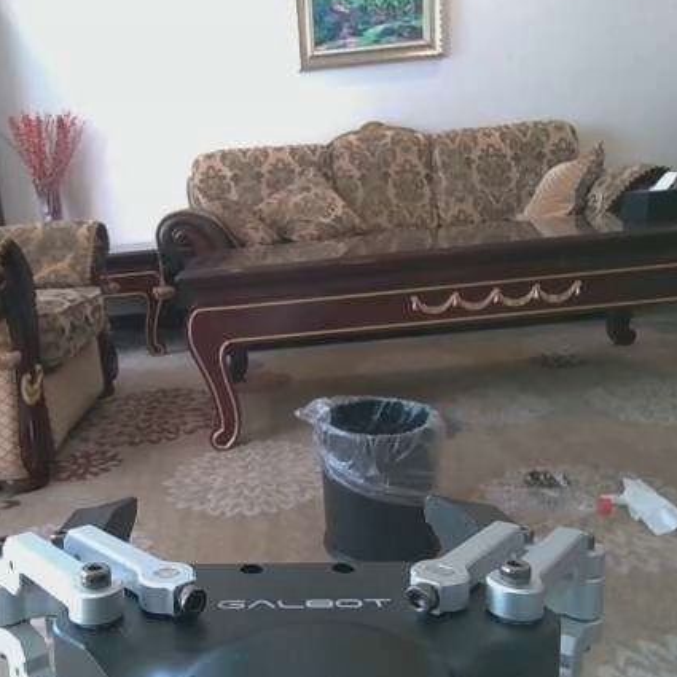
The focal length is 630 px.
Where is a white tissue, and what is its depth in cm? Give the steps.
Position in the image: (647, 507)
Edges: (624, 489), (676, 528)
Size in the image = √((676 - 624)² + (528 - 489)²) = 65 px
Physical size ≈ 12.5 cm
Depth = focal length · physical size / size in the image = 630 · 12.5 / 65 = 121.2 cm
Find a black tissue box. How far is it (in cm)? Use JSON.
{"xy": [647, 206], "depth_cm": 179.4}
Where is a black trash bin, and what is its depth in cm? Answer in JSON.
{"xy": [378, 443], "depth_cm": 108.1}
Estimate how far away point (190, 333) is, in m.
1.67
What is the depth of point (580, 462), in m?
1.49
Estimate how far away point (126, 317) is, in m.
3.75
